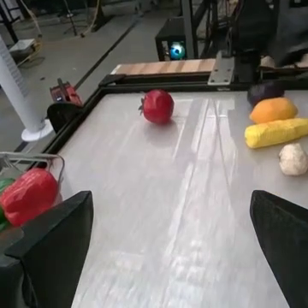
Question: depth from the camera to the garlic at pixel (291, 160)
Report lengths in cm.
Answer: 40.2 cm

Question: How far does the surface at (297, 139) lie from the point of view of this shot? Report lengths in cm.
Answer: 47.9 cm

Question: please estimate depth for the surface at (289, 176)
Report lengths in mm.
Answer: 420 mm

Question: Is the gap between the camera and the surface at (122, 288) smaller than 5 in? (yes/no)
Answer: No

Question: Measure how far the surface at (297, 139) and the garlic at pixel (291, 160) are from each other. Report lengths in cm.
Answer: 9.7 cm

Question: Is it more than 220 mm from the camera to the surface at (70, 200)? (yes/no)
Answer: No

